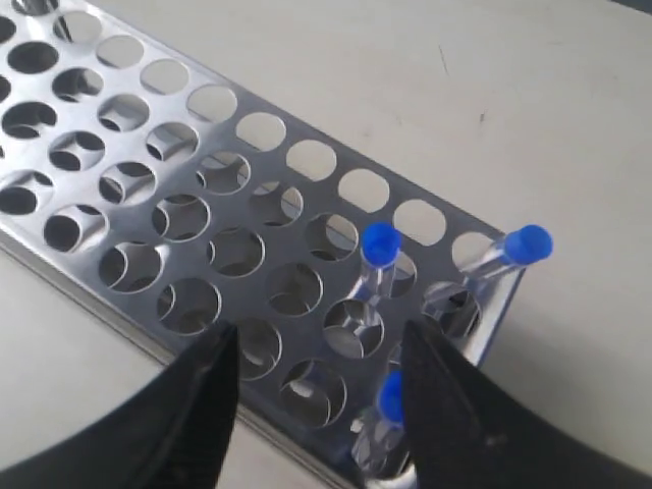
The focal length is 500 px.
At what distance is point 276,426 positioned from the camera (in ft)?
0.533

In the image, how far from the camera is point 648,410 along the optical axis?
0.868 feet

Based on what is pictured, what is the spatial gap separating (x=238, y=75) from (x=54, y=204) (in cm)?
18.8

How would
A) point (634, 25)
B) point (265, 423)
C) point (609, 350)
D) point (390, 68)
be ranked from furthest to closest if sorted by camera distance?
point (634, 25)
point (390, 68)
point (609, 350)
point (265, 423)

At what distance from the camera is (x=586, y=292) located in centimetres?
29.4

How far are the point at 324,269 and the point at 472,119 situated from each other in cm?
21.1

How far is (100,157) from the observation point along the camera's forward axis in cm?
21.3

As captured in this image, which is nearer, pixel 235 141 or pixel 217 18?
pixel 235 141

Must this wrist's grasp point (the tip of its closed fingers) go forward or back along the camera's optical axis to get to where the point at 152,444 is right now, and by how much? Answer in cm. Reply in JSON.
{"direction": "back", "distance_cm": 5.2}

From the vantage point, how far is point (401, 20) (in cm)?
39.6

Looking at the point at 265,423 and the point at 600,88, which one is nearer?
the point at 265,423

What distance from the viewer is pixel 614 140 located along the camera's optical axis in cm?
35.5

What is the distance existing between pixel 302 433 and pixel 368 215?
87 mm

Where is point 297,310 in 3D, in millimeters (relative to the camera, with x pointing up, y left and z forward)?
(-32, 10, 186)

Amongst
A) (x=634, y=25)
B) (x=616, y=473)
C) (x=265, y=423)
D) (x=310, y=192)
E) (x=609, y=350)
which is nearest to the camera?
(x=616, y=473)

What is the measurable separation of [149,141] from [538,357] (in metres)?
0.226

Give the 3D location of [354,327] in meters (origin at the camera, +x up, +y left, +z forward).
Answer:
(-0.038, -0.011, 0.181)

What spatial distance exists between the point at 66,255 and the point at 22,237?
0.68 inches

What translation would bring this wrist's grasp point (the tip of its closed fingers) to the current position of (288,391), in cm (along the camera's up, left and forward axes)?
(-2.5, 1.2, 5.1)

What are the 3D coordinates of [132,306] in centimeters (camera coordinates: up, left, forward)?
(-2.9, 6.8, 17.9)

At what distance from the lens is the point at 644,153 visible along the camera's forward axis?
352 millimetres

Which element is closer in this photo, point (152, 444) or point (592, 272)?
point (152, 444)

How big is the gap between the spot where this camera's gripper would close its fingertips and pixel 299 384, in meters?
0.058

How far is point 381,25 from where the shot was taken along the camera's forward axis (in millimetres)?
390

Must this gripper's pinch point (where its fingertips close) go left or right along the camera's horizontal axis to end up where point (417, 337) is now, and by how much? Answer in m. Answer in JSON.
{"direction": "right", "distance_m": 0.020}

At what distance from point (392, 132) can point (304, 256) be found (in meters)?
0.172

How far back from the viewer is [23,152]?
20.5 cm
